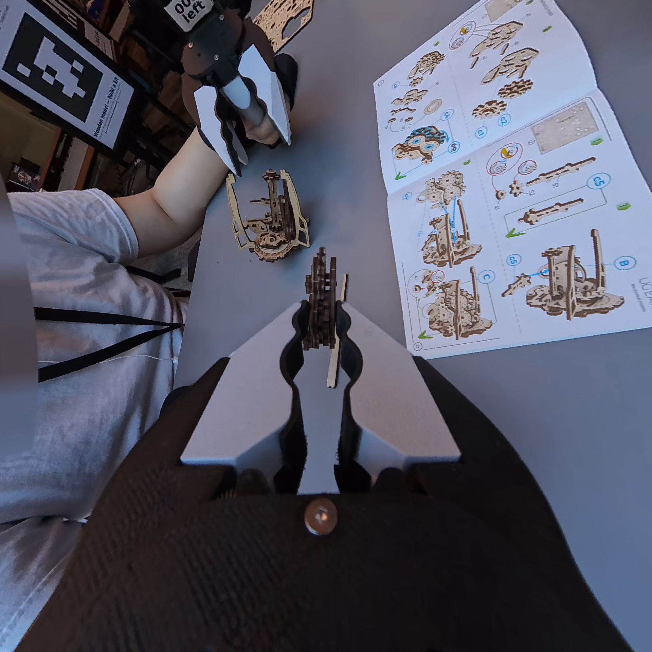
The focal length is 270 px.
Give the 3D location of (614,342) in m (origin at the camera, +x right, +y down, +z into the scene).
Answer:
(0.149, 0.009, 0.142)

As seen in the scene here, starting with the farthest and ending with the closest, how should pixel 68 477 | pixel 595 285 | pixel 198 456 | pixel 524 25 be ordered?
1. pixel 68 477
2. pixel 524 25
3. pixel 595 285
4. pixel 198 456

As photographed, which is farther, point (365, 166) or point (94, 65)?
point (94, 65)

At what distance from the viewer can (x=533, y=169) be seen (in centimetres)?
18.1

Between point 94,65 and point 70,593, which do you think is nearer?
point 70,593

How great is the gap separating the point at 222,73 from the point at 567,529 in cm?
43.9

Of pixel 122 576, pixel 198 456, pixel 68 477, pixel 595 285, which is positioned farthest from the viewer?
pixel 68 477

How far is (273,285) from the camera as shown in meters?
0.318

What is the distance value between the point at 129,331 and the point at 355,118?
404mm

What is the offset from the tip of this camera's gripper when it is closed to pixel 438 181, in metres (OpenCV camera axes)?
(0.092, -0.103, 0.067)

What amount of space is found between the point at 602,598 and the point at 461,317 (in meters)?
0.149

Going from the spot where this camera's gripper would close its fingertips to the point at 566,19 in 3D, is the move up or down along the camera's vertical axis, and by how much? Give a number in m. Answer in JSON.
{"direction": "up", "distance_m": 0.197}

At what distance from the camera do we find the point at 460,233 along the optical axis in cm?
20.1

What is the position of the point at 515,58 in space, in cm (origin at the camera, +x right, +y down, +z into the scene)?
(14.0, -19.7, 20.1)

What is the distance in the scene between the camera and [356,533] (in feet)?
0.157

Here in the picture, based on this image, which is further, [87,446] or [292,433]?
[87,446]

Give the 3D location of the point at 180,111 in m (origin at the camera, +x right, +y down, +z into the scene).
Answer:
(-1.519, -2.248, 2.863)

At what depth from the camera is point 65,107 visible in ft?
2.335

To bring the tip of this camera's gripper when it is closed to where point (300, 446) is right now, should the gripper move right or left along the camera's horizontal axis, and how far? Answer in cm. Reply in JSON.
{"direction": "left", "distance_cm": 2.0}

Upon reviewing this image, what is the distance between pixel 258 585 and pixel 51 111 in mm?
1110

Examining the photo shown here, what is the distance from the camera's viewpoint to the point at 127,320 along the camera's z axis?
0.390 m

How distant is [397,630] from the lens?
1.51 inches

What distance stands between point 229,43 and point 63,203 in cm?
32.8

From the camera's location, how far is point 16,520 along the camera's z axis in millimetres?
270

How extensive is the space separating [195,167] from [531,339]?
0.490 metres

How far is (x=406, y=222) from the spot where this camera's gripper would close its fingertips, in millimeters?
125

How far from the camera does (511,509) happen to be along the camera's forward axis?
5.5cm
